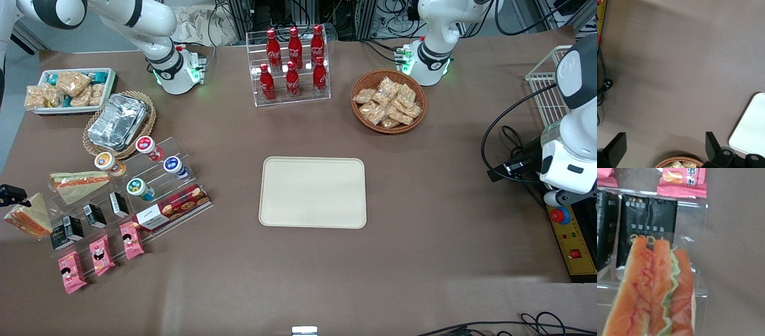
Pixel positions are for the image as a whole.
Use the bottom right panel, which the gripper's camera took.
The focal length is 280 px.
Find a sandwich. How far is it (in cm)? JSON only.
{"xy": [651, 322], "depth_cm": 15.5}
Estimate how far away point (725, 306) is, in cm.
40.6
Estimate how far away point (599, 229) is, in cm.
23.6
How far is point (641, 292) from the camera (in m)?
0.176
